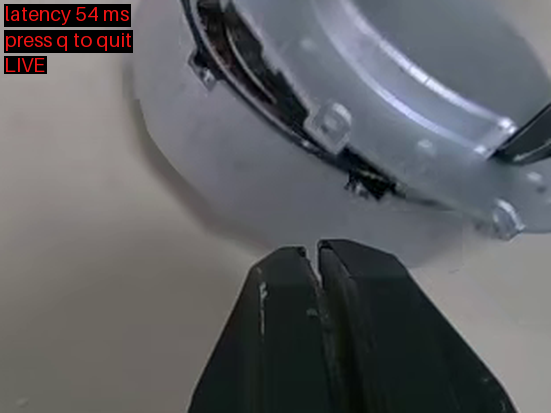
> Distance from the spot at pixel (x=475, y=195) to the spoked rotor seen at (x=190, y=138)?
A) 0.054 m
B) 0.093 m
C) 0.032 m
A) 0.054 m
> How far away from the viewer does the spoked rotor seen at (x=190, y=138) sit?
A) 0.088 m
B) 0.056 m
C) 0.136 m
C) 0.136 m
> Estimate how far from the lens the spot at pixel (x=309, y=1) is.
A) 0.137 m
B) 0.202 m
A) 0.137 m
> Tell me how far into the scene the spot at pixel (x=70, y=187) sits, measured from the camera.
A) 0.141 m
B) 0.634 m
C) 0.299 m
A) 0.141 m
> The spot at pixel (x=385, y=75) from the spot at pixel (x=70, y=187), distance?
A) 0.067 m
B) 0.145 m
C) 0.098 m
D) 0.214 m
A) 0.067 m
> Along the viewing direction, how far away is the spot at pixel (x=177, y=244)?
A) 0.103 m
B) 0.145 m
B) 0.145 m
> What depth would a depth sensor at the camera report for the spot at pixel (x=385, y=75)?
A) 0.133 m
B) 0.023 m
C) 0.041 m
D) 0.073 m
A) 0.133 m
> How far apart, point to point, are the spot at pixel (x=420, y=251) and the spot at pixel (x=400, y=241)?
0.005 m
